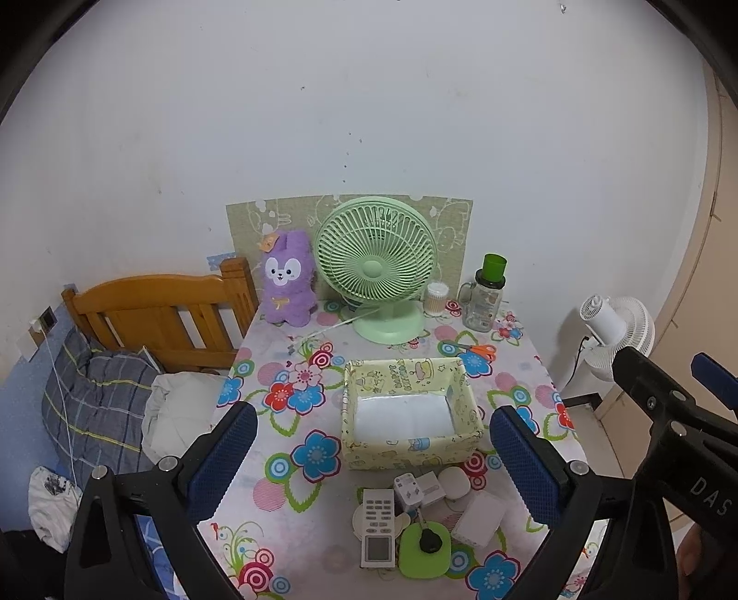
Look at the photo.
Question: Checking: how far is the purple plush rabbit seen at x=287, y=282 from my camera right now?
A) 62.2 centimeters B) 20.1 centimeters C) 35.4 centimeters D) 11.4 centimeters
Answer: A

Question: the depth at the yellow box seen at x=411, y=450?
A) 35.1 centimeters B) 7.3 centimeters C) 16.0 centimeters
Answer: A

Question: Looking at this photo, would you say the white cube charger seen at x=432, y=485 is nearer to the camera than the spot at x=571, y=285?
A) No B) Yes
Answer: B

Question: Estimate the distance that separates the purple plush rabbit seen at x=287, y=282 and the flat white box seen at x=480, y=519.
A) 59.7 centimeters B) 219.9 centimeters C) 422.3 centimeters D) 114.6 centimeters
Answer: A

Question: What's the distance from my viewpoint to the table seen at x=531, y=369?
A) 104.6 centimeters B) 56.3 centimeters C) 30.3 centimeters D) 16.3 centimeters
Answer: B

Question: So how far is the spot at x=571, y=285 from the yellow box seen at x=411, y=450?
A) 77.8 centimeters B) 141.3 centimeters
Answer: A

